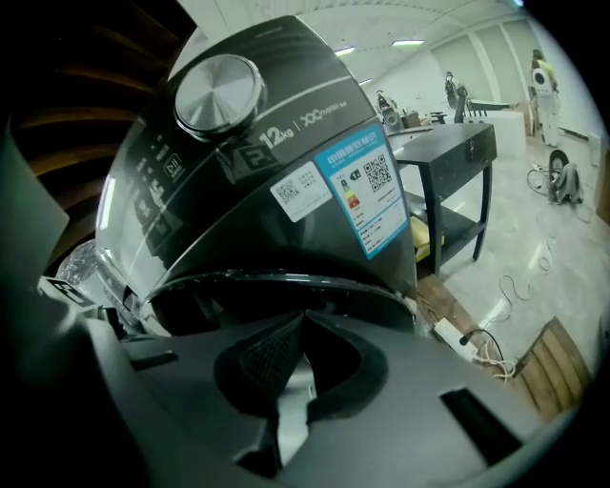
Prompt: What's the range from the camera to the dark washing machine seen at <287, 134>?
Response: 88 millimeters

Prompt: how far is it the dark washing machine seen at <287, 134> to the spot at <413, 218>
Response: 918 millimeters

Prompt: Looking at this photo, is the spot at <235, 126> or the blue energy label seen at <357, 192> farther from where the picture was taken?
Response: the blue energy label seen at <357, 192>

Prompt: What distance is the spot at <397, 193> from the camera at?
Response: 123 millimeters

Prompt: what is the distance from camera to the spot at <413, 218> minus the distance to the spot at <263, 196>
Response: 624 millimeters

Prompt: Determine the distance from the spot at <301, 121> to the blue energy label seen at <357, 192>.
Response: 71 millimeters

